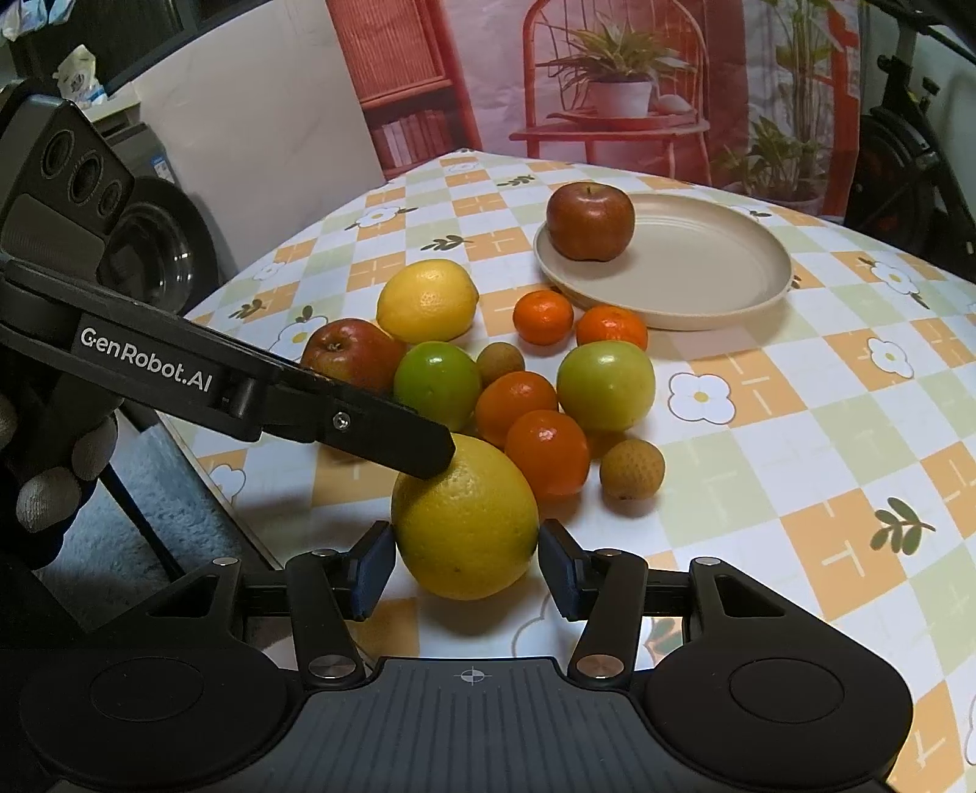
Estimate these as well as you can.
* **width (the large yellow citrus at column 465, row 527):** 2 in
* **direct distance the large yellow citrus at column 465, row 527–the small brown fruit at column 632, row 469:** 3 in
